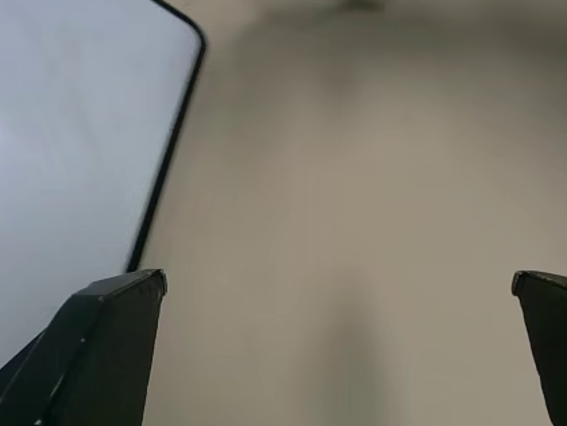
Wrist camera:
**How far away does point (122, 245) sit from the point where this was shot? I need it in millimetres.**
173

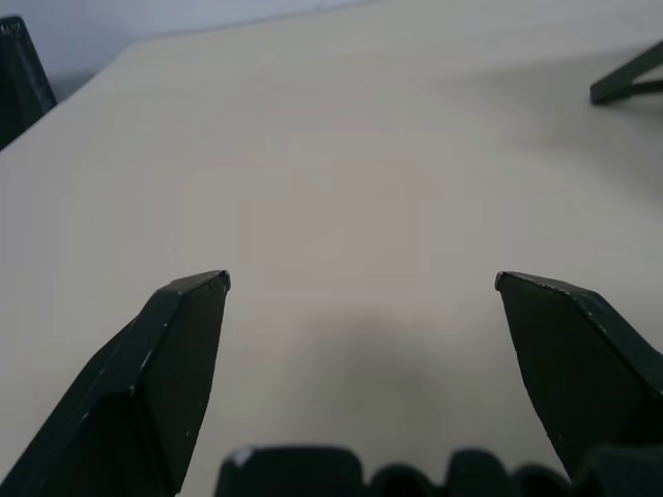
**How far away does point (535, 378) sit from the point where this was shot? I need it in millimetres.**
85

